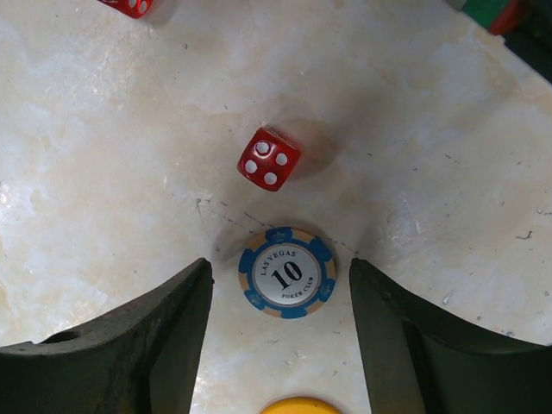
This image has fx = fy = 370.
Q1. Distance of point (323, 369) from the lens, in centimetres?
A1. 16.5 centimetres.

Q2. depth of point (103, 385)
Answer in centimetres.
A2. 6.2 centimetres.

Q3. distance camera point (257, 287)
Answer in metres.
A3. 0.155 metres.

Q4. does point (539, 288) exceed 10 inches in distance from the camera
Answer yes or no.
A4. No.

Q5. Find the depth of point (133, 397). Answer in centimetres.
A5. 7.4 centimetres.

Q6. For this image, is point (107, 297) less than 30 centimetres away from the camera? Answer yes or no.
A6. Yes.

